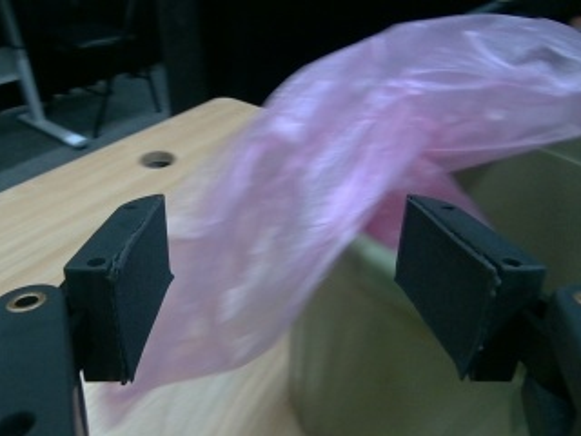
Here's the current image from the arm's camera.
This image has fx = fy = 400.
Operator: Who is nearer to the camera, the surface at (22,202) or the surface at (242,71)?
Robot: surface at (22,202)
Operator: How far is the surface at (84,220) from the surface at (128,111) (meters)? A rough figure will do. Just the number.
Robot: 1.9
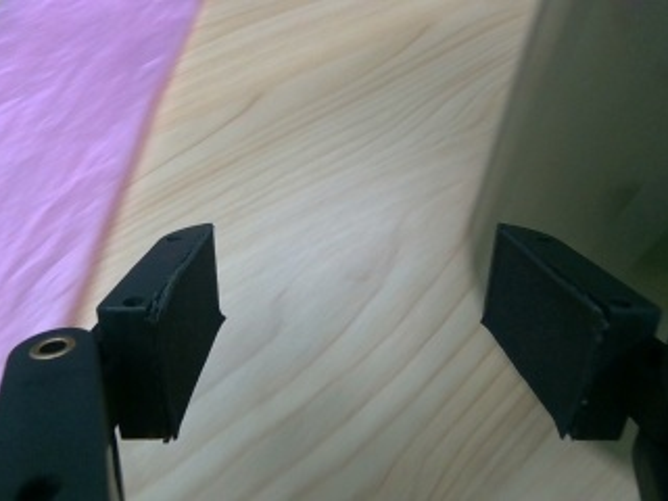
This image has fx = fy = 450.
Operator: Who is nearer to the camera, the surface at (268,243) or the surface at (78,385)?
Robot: surface at (78,385)
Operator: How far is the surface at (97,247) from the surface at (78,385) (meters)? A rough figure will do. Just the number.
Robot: 0.1
